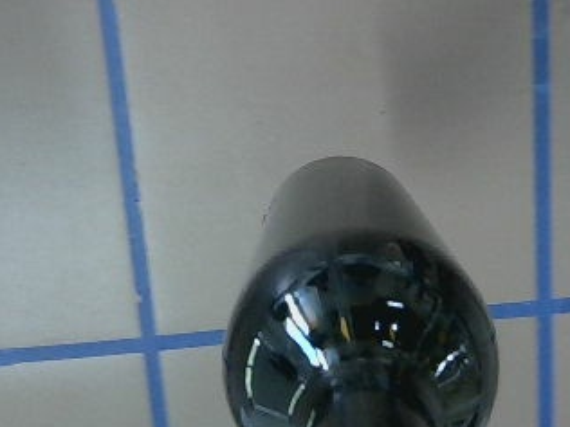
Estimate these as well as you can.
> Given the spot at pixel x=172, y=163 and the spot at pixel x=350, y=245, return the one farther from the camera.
That would be the spot at pixel x=172, y=163.
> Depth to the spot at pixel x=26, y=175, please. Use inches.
Its depth is about 20 in.
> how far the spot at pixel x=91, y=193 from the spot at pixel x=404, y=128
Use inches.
Just about 7 in.
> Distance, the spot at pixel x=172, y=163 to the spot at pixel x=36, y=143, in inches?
They're about 3 in apart.
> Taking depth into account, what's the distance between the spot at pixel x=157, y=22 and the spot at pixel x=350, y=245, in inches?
12 in
